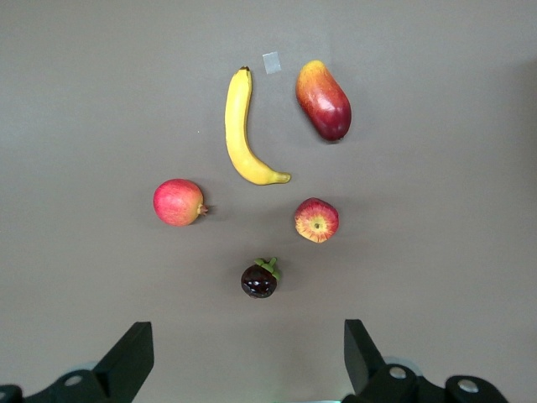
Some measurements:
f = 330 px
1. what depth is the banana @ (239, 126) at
The camera is 51.7cm from the banana @ (239, 126).
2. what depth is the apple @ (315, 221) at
The camera is 50.6cm from the apple @ (315, 221).
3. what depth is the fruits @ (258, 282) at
The camera is 54.1cm from the fruits @ (258, 282).
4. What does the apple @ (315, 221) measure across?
Somewhere near 7.0cm.
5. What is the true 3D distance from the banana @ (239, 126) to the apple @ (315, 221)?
Around 19.2cm, point to point.
